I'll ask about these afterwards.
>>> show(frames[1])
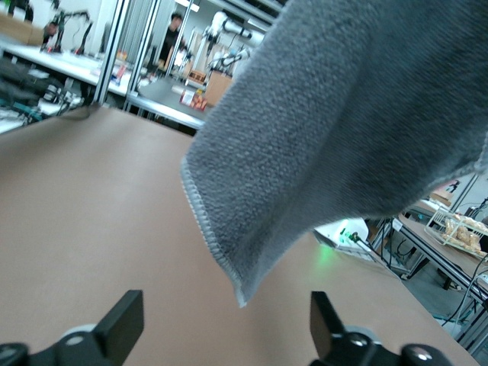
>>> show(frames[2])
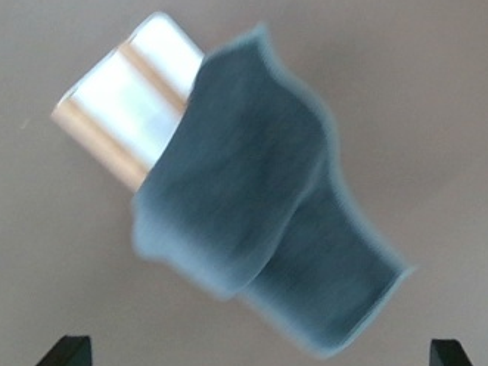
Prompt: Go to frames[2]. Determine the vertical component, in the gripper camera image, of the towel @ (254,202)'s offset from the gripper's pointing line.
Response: 0.002 m up

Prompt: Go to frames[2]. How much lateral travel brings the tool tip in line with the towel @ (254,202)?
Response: 0.019 m left

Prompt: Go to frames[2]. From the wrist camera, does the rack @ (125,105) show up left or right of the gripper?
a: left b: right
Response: a

